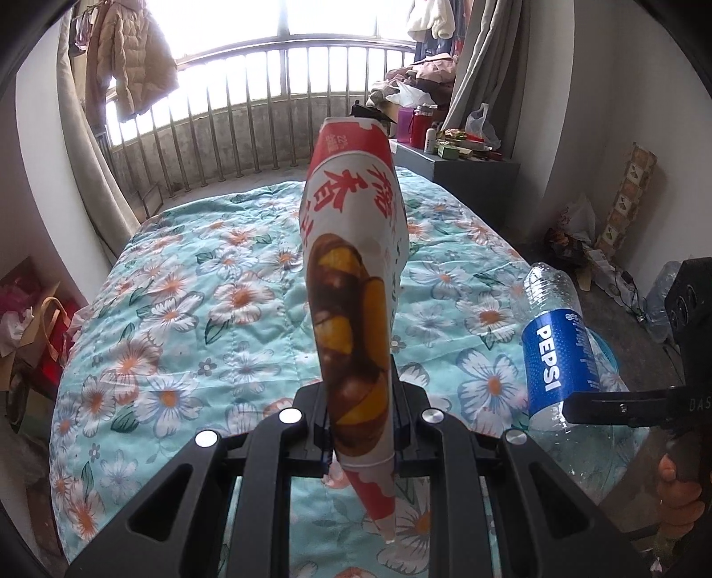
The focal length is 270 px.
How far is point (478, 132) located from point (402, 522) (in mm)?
1394

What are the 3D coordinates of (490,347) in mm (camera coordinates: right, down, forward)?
(119, 42, 222)

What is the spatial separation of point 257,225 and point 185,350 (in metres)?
0.213

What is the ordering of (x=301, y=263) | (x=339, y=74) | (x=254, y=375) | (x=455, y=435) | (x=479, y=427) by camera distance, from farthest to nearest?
1. (x=339, y=74)
2. (x=301, y=263)
3. (x=254, y=375)
4. (x=479, y=427)
5. (x=455, y=435)

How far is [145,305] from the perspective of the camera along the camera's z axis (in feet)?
0.780

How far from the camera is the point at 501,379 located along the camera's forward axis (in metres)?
0.196

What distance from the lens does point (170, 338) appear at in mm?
208

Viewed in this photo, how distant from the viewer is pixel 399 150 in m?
1.033

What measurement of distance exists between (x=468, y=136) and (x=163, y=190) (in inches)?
84.82

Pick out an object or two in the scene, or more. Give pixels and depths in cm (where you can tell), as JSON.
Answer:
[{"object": "bottle", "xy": [559, 351], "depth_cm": 12.4}, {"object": "cluttered grey cabinet", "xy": [463, 178], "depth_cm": 96.0}, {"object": "metal window railing", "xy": [249, 116]}]

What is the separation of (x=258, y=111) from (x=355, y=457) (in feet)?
7.152

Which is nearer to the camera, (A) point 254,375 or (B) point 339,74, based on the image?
(A) point 254,375

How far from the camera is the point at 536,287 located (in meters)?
0.167

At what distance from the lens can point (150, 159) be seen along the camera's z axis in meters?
1.445

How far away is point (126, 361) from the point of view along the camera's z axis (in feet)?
0.600

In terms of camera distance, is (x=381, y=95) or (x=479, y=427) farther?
(x=381, y=95)

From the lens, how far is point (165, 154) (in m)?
1.479

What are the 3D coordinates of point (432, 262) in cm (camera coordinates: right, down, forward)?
(8.7, -4.2, 30.4)
